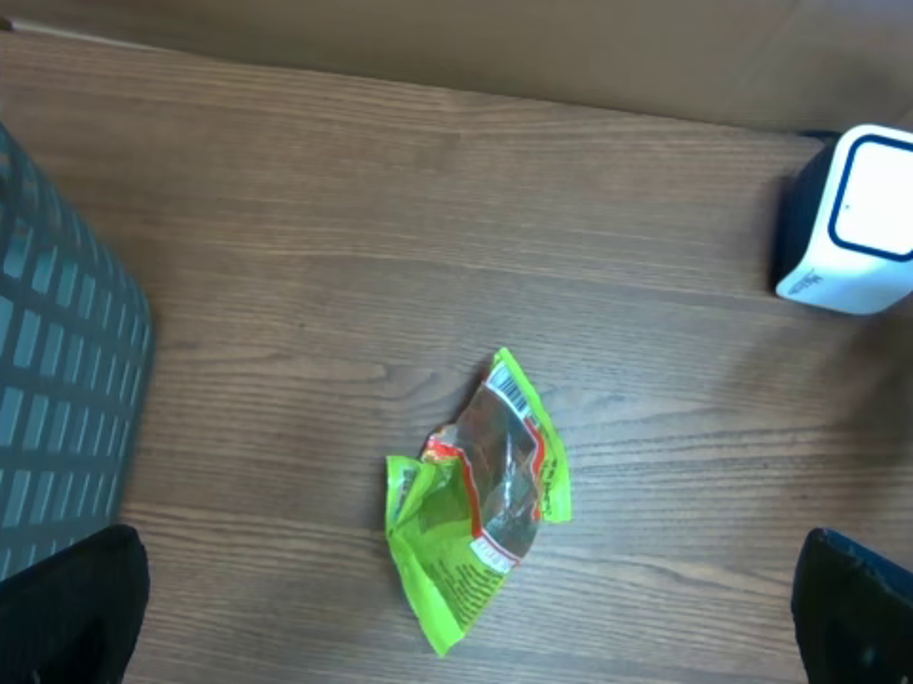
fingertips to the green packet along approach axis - 25.0 centimetres
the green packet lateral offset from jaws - right 1.1 centimetres
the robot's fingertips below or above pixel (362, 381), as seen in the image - below
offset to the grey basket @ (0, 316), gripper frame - left 20.7 centimetres, down 3.7 centimetres and forward 18.0 centimetres
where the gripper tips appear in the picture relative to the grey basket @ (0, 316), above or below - below
